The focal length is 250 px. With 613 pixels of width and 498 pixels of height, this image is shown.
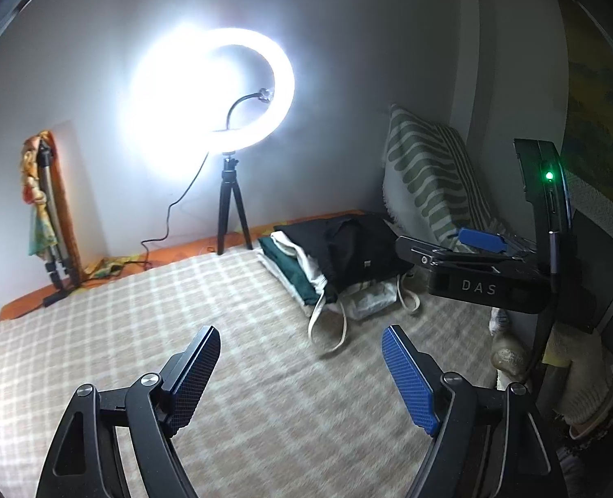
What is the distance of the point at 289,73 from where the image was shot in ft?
1.306

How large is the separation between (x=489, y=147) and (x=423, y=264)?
1.496 meters

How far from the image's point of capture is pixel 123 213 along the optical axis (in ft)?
1.431

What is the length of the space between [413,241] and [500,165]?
1.469 m

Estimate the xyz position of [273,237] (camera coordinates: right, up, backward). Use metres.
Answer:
(-0.063, 0.022, -0.482)

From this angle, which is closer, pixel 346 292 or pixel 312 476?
pixel 312 476

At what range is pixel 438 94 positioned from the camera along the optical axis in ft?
2.820

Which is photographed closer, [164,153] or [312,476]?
[312,476]

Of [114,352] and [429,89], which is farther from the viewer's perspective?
[429,89]

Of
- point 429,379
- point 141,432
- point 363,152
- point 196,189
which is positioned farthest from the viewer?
point 363,152

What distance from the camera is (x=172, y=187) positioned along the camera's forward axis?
0.480m

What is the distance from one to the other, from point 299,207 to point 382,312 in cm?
41.9

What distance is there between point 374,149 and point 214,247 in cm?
61.1

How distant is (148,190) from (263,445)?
20.04 inches

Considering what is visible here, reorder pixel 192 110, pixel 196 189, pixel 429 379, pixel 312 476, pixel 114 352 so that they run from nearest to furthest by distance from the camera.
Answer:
pixel 429 379, pixel 312 476, pixel 114 352, pixel 192 110, pixel 196 189

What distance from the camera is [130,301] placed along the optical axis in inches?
14.58

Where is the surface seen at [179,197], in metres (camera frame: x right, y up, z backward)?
(-0.280, 0.117, -0.500)

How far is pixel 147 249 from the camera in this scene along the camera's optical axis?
1.658 feet

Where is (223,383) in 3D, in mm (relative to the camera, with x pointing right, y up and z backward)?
(-107, -173, -280)

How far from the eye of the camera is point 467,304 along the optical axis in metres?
0.473

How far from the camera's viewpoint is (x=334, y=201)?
0.812 m

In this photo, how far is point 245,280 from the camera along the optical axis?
18.41 inches

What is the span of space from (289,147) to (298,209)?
194 mm
